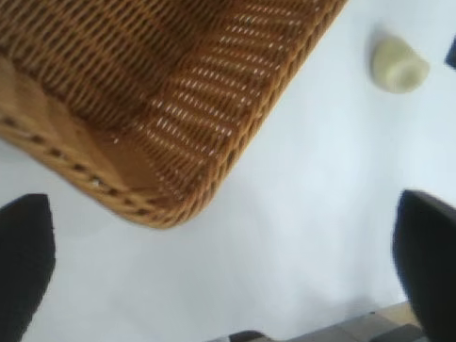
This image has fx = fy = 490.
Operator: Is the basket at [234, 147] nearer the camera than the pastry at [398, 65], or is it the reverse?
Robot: the basket
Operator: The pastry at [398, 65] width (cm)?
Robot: 5.8 cm
